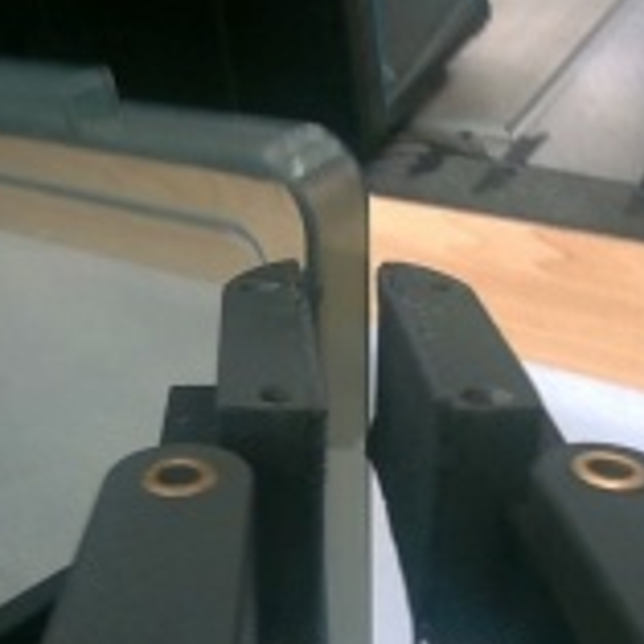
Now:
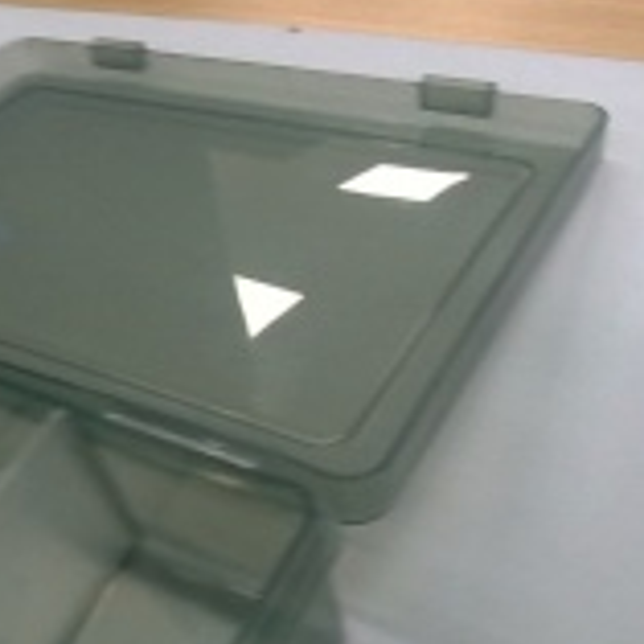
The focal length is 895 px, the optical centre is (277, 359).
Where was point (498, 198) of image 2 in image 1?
hidden
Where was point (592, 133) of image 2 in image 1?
hidden
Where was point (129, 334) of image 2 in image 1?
hidden
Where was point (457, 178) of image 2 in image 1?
hidden
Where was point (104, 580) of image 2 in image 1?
out of view
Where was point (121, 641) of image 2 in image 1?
out of view
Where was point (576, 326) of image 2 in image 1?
out of view
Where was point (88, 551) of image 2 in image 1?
out of view
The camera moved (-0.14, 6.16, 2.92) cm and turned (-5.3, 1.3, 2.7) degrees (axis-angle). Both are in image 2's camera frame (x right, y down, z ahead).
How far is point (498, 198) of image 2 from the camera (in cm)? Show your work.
Same point in image 1: hidden, so can't triangulate
Estimated depth ≈ 22.4 cm
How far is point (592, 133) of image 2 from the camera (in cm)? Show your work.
Same point in image 1: hidden, so can't triangulate
Estimated depth ≈ 23.0 cm
